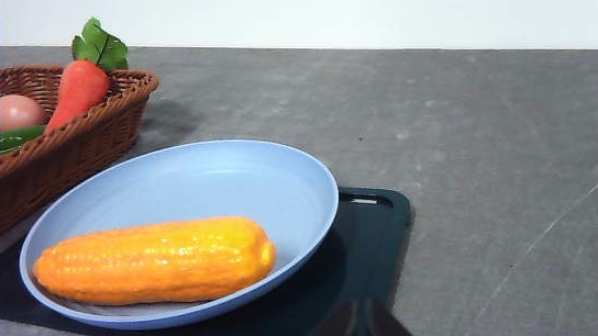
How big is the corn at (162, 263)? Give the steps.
Real span ≈ 13.4 cm
Opposite edges: (36, 277), (274, 251)
Span in the image = √((274 - 36)² + (277 - 251)²) = 239 px
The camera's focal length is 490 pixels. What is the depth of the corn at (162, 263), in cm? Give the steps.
Distance = focal length · real span / span in the image = 490 · 13.4 / 239 = 27.5 cm
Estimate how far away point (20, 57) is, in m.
0.795
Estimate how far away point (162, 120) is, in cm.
54.8
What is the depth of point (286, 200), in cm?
37.2
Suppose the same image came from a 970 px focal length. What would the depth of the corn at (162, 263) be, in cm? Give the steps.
Distance = focal length · real span / span in the image = 970 · 13.4 / 239 = 54.4 cm
